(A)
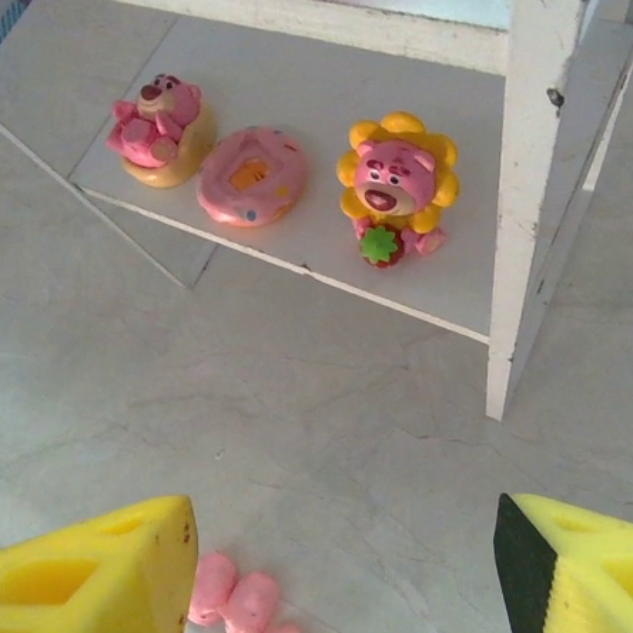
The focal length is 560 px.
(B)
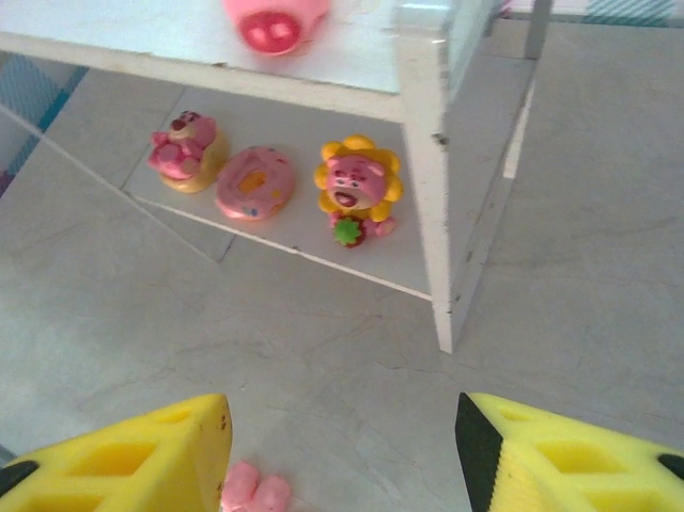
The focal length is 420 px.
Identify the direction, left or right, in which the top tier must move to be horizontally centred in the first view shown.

left

